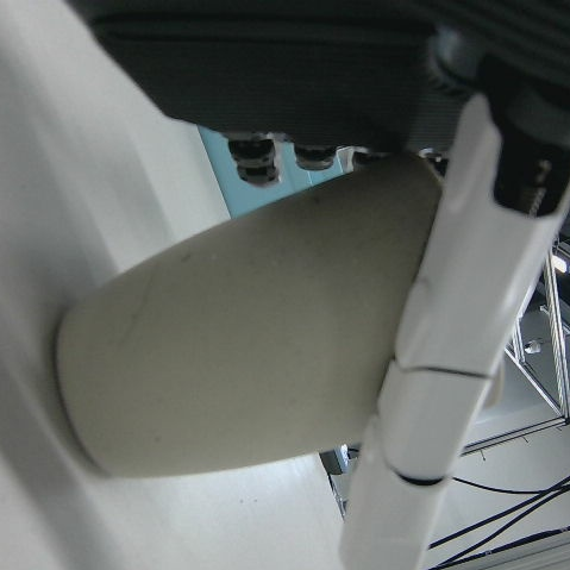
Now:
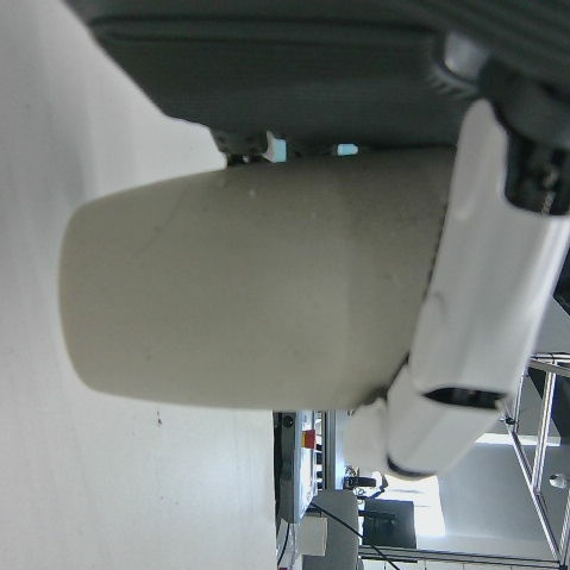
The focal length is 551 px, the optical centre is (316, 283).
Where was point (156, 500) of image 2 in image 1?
[237, 506]
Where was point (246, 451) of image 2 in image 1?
hidden
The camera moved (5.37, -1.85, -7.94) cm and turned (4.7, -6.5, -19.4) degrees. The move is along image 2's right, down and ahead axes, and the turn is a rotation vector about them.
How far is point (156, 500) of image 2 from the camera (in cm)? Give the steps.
Same point in image 1: (237, 506)
Lens distortion: small
Corrected for the turn = (237, 506) rotated by (-4.7, 6.5, 19.4) degrees = (219, 526)
Disparity in x = 219 − 156 = 63 px
Pixels from centre = 219 − 316 = -97 px
Depth = (focal length × move right − pixels from centre × move ahead) ÷ disparity = (551 × 5.37 − (-97) × (-7.94)) ÷ 63 = (2958.87 − 770.18) ÷ 63 = 2188.69 ÷ 63 = 34.7 cm
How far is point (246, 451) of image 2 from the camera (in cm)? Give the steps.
Same point in image 1: hidden, so can't triangulate
Estimated depth ≈ 57.6 cm
